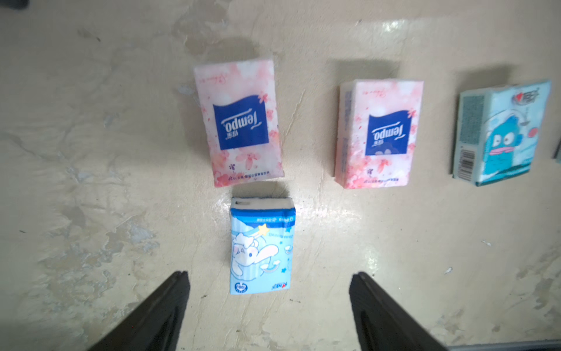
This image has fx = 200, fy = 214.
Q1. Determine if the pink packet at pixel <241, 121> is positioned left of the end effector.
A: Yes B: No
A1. A: Yes

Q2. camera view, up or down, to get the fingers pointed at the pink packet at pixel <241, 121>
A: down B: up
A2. B: up

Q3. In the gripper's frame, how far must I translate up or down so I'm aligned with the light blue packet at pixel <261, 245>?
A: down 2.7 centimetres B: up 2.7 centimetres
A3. A: down 2.7 centimetres

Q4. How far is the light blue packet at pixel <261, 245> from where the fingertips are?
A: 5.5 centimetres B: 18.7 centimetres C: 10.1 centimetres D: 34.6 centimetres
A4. A: 5.5 centimetres

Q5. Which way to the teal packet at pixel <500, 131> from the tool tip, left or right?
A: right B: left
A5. A: right

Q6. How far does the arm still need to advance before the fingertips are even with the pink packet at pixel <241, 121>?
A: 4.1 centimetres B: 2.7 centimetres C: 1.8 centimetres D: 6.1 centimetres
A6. D: 6.1 centimetres

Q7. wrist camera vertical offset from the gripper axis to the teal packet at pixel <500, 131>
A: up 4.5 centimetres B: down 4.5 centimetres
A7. A: up 4.5 centimetres

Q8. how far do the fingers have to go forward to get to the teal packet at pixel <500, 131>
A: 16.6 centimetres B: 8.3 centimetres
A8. B: 8.3 centimetres

